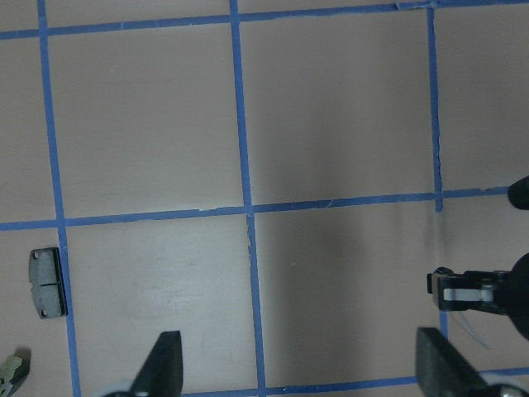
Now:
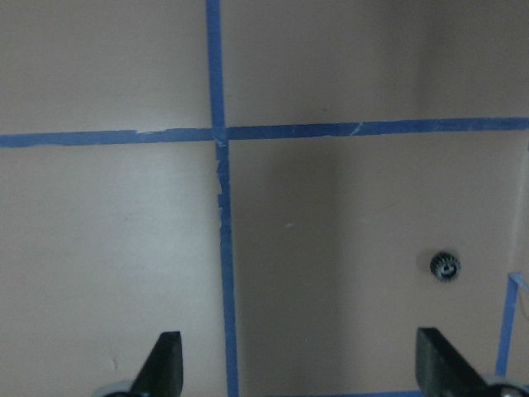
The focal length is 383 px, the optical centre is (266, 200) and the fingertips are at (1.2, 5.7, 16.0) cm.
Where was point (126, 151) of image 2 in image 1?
[191, 222]
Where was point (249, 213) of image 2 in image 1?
[268, 257]
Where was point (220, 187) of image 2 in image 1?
[249, 241]
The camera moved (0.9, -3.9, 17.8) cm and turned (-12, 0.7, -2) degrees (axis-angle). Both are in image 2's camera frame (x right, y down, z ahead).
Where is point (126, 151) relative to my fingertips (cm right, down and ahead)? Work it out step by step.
In image 1: (191, 222)
Lens distortion: small
With the camera's turn undone = (191, 222) rotated by (12, -0.7, 2) degrees = (186, 139)
Disparity in x = 186 − 126 = 60 px
Pixels from centre = 186 − 266 = -80 px
Depth = (focal length × move right − pixels from centre × move ahead) / disparity = (383 × 0.9 − (-80) × 17.8) / 60 = (344.7 − (-1424)) / 60 = 1768.7 / 60 = 29.5 cm
Right of the camera = (x − centre x) × depth / focal length = (126 − 266) × 29.5 / 383 = -10.8 cm
Down from the camera = (y − centre y) × depth / focal length = (151 − 200) × 29.5 / 383 = -3.8 cm
From the fingertips = (right, down, depth) − fingertips = (-10.8, -3.8, 29.5) − (1.2, 5.7, 16.0) = (-12.0, -9.5, 13.5) cm
Would the fingertips close on that exact spot? no
